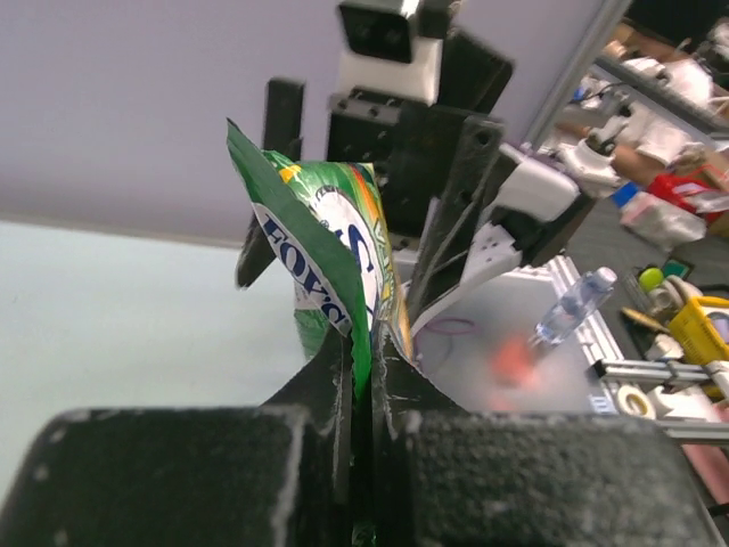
**For the spot at (516, 310) and the spot at (124, 67), whose distance to the camera is larger?**
The spot at (516, 310).

**Compare the spot at (494, 217) with the spot at (441, 23): which one is closer to the camera?**
The spot at (441, 23).

**In this picture, how far from the camera is the spot at (213, 120)? A rough figure will do. Say it as you would aloud.**
Sixty-nine centimetres.

**Report the depth difference of the spot at (105, 91) with respect to the spot at (385, 398). A rough figure will do. Say it as you would aloud.**
Fifty-six centimetres.

**Checking: how far is the spot at (516, 310) from the spot at (385, 398)? A rough figure will do. Say it as you would aloud.**
Eighty-seven centimetres.

**Estimate, in the real 3D scene, the distance from the spot at (441, 23) to the spot at (124, 67). A rough figure will do. Say it as you would aloud.**
Fifty-six centimetres.

